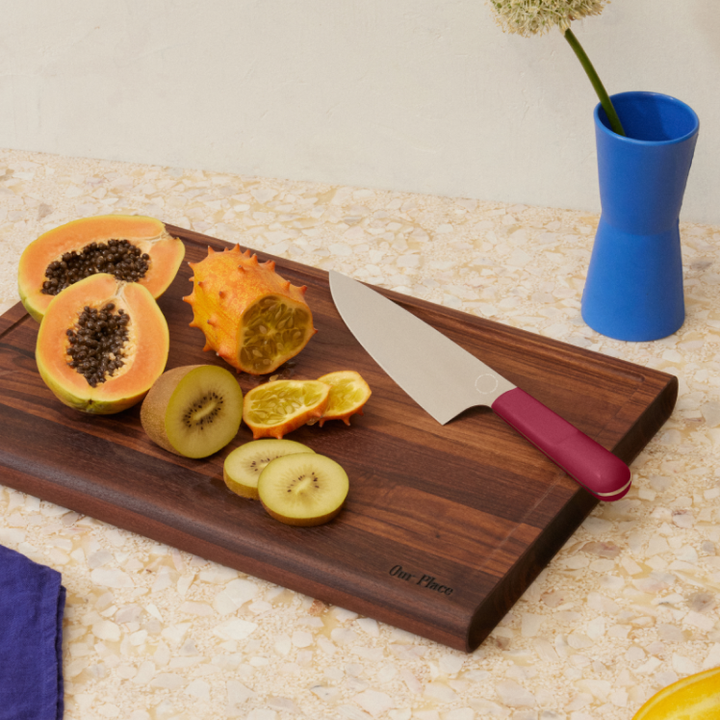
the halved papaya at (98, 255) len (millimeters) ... 123
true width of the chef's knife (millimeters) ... 51
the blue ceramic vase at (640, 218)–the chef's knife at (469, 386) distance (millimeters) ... 173
